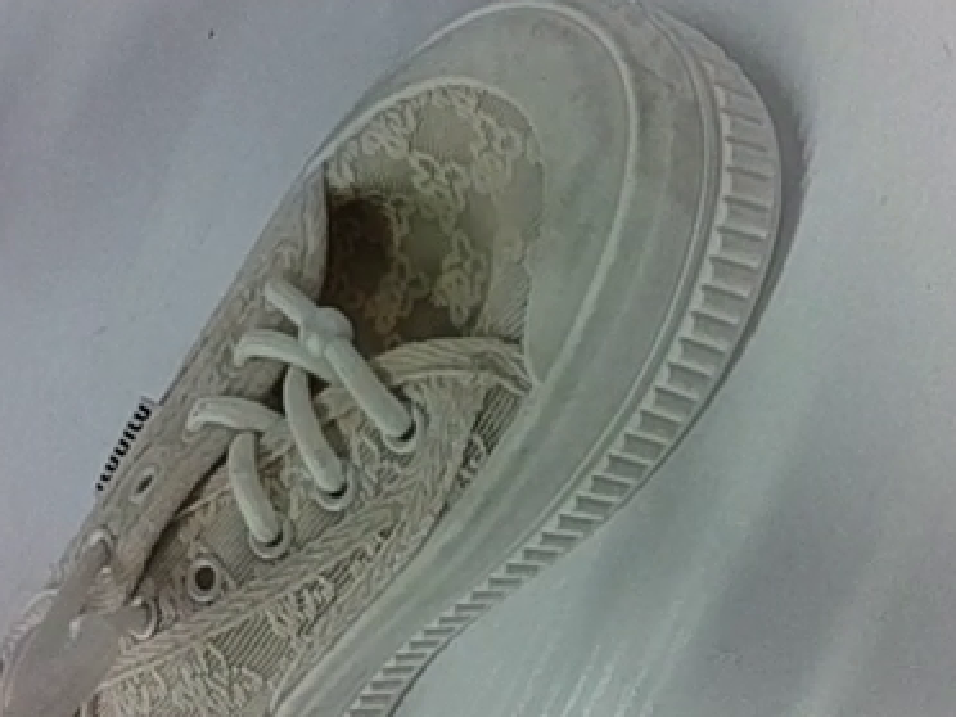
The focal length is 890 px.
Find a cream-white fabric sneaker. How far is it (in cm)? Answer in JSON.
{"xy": [494, 301], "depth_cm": 14.7}
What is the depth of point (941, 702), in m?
0.14
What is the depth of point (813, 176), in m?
0.17
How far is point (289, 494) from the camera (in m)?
0.15
